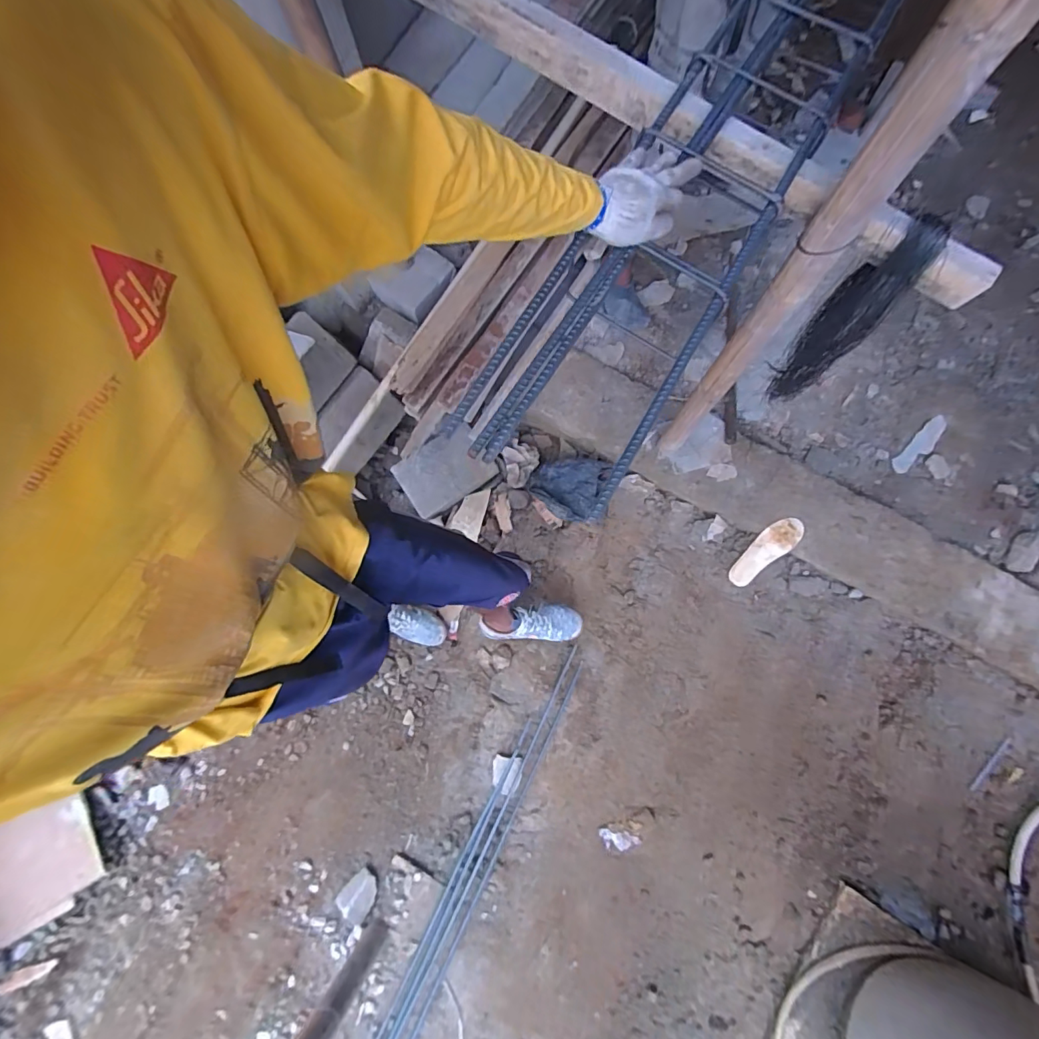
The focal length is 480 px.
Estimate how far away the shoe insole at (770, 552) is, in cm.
146.4
